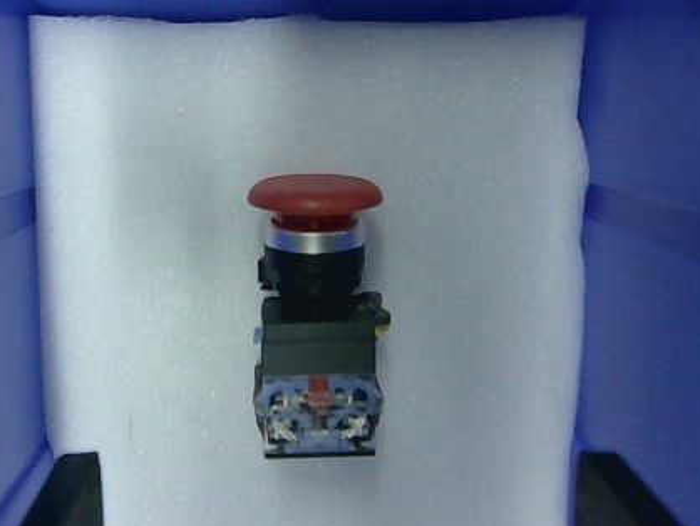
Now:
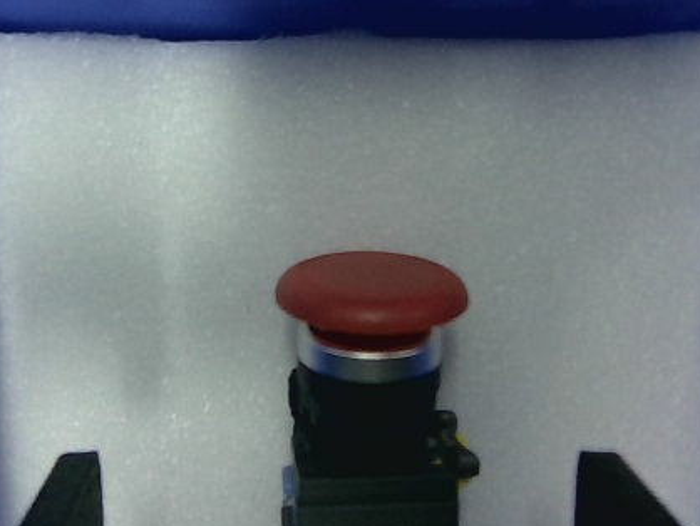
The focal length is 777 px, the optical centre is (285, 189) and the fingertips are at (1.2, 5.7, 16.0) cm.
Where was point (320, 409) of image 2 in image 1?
[279, 276]
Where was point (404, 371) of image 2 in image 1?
[336, 246]
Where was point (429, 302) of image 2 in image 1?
[352, 195]
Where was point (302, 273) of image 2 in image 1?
[267, 182]
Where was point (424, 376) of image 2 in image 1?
[351, 250]
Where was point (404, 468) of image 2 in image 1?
[338, 317]
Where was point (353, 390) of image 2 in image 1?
[300, 259]
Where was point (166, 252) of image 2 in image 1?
[171, 175]
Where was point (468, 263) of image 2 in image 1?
[391, 184]
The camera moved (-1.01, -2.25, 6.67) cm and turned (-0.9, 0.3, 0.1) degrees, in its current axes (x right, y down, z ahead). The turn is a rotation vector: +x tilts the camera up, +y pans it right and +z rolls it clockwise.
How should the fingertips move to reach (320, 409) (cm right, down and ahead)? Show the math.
Same point in image 1: (279, 276)
Lens distortion: small
Without the rotation = (279, 276) rotated by (0.9, -0.3, -0.1) degrees = (275, 264)
Parallax in y = 264 - 409 = -145 px
Pixels from centre = 264 - 189 = 75 px
Depth = (focal length * move down - pixels from centre * move ahead) / parallax = (777 * (-2.25) - 75 * 6.67) / (-145) = (-1748.25 - 500.25) / (-145) = -2248.5 / (-145) = 15.5 cm
Right of the camera = (x - centre x) * depth / focal length = (320 - 285) * 15.5 / 777 = 0.7 cm
Down from the camera = (y - centre y) * depth / focal length = (409 - 189) * 15.5 / 777 = 4.4 cm
Offset = (right, down, depth) - fingertips = (0.7, 4.4, 15.5) - (1.2, 5.7, 16.0) = (-0.5, -1.3, -0.5) cm
If I closed now, would that point be between the fingertips? maybe
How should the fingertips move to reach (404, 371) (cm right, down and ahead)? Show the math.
Same point in image 1: (336, 246)
Lens distortion: small
Without the rotation = (336, 246) rotated by (0.9, -0.3, -0.1) degrees = (332, 234)
Parallax in y = 234 - 371 = -137 px
Pixels from centre = 234 - 189 = 45 px
Depth = (focal length * move down - pixels from centre * move ahead) / parallax = (777 * (-2.25) - 45 * 6.67) / (-137) = (-1748.25 - 300.15) / (-137) = -2048.4 / (-137) = 15.0 cm
Right of the camera = (x - centre x) * depth / focal length = (404 - 285) * 15.0 / 777 = 2.3 cm
Down from the camera = (y - centre y) * depth / focal length = (371 - 189) * 15.0 / 777 = 3.5 cm
Offset = (right, down, depth) - fingertips = (2.3, 3.5, 15.0) - (1.2, 5.7, 16.0) = (1.1, -2.2, -1.0) cm
If I closed now, would that point be between the fingertips? no
